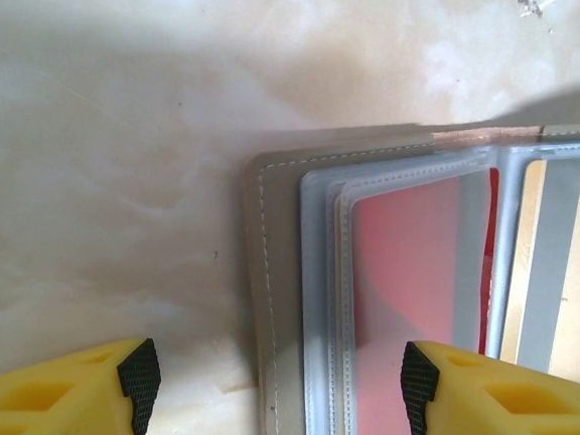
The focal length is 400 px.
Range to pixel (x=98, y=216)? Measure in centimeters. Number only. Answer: 8
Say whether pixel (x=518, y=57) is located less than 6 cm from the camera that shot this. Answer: No
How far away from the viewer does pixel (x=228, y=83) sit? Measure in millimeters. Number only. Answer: 87
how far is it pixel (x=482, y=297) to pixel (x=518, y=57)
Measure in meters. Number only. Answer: 0.08
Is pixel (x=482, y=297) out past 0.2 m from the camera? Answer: No
